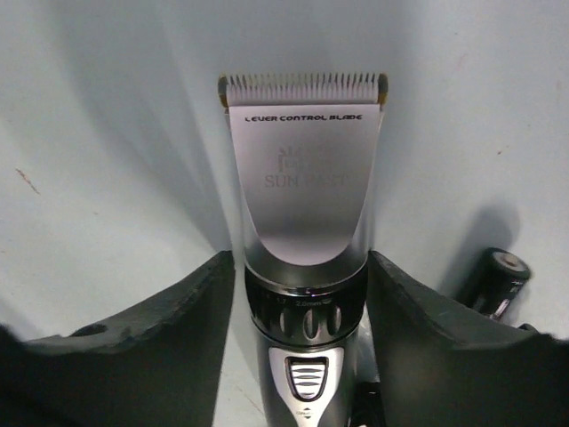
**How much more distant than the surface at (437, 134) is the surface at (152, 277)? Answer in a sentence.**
The range offset of the surface at (152, 277) beyond the surface at (437, 134) is 3.4 centimetres.

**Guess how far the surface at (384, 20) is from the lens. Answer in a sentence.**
The surface at (384, 20) lies at roughly 11.0 centimetres from the camera.

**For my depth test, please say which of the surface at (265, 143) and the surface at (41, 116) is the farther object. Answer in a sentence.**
Between the surface at (265, 143) and the surface at (41, 116), the one lying at greater depth is the surface at (41, 116).

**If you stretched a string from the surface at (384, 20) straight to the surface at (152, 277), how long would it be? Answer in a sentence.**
A string stretched from the surface at (384, 20) to the surface at (152, 277) would measure 12.7 centimetres.

